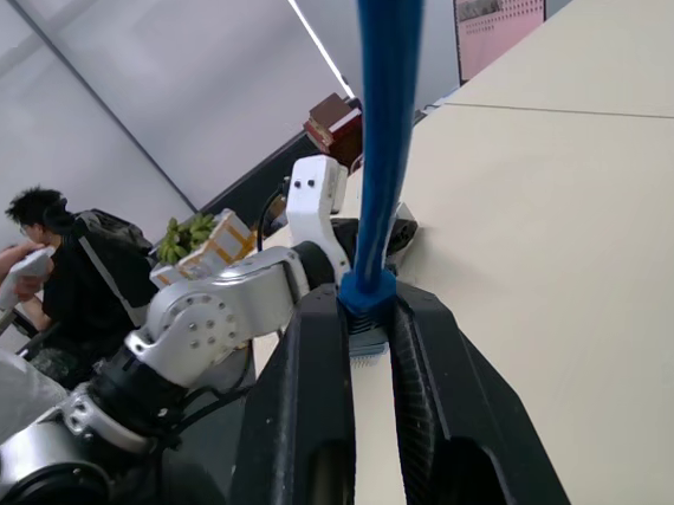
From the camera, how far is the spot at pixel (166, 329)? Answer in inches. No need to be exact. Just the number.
11
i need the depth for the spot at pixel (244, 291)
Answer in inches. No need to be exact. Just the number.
12
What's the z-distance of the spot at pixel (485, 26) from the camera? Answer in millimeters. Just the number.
1008
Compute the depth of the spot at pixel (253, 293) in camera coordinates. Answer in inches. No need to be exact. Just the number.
12
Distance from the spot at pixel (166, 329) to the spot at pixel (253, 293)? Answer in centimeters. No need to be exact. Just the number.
6
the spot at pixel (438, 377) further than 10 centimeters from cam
No
